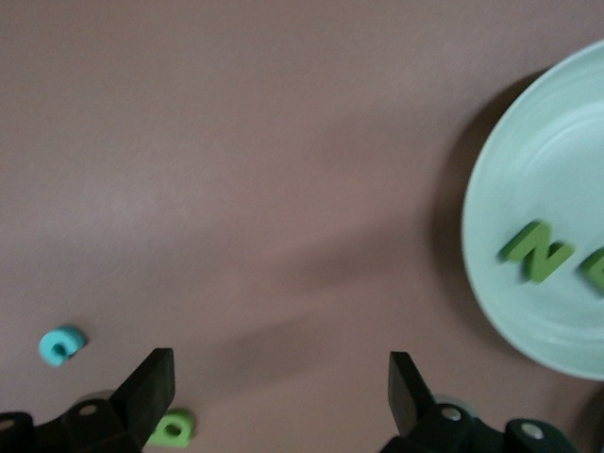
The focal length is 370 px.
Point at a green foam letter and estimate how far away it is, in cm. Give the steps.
Pixel: (529, 245)
Endpoints: (519, 233), (555, 269)
Apparent size = √((555 − 519)² + (269 − 233)²) = 51 px
Actual size ≈ 3.2 cm
Depth = focal length × actual size ÷ apparent size = 370 × 3.2 ÷ 51 = 23.2 cm
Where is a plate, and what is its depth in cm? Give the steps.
Pixel: (538, 172)
Endpoints: (533, 84), (533, 358)
Apparent size = 358 − 84 = 274 px
Actual size ≈ 15.7 cm
Depth = focal length × actual size ÷ apparent size = 370 × 15.7 ÷ 274 = 21.2 cm
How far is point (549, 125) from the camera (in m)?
0.213
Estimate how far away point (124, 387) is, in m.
0.124
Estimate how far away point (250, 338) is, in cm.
24.8
